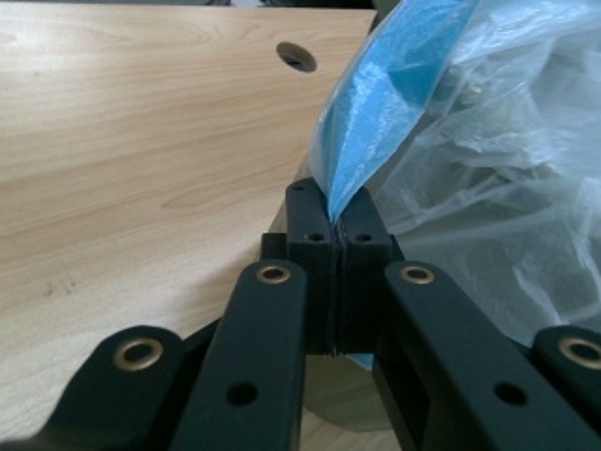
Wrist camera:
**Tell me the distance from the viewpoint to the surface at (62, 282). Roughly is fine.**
Roughly 9 inches.

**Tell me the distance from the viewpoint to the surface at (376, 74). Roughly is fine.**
Roughly 4 inches.

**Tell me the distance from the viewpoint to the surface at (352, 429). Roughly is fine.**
Roughly 10 inches.

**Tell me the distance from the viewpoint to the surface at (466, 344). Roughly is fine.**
Roughly 2 inches.

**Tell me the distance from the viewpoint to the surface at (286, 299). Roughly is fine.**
Roughly 3 inches.

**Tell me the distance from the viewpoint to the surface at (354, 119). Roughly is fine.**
Roughly 4 inches.

